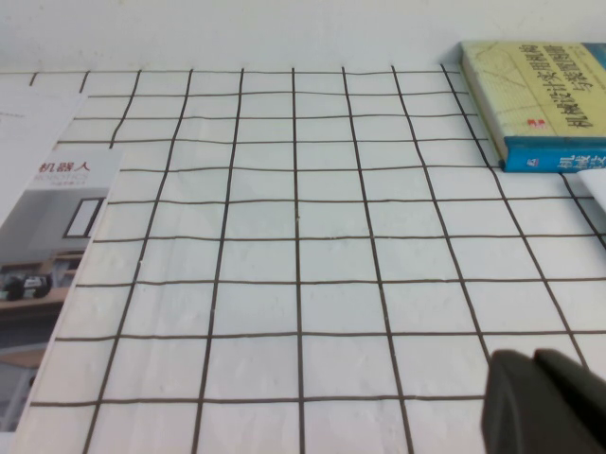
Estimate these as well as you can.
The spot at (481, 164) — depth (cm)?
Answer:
43.2cm
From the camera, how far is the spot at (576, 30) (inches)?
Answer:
21.4in
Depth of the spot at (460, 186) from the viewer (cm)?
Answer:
41.1cm
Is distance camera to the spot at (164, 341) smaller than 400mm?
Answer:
yes
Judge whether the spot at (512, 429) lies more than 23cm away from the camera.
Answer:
no
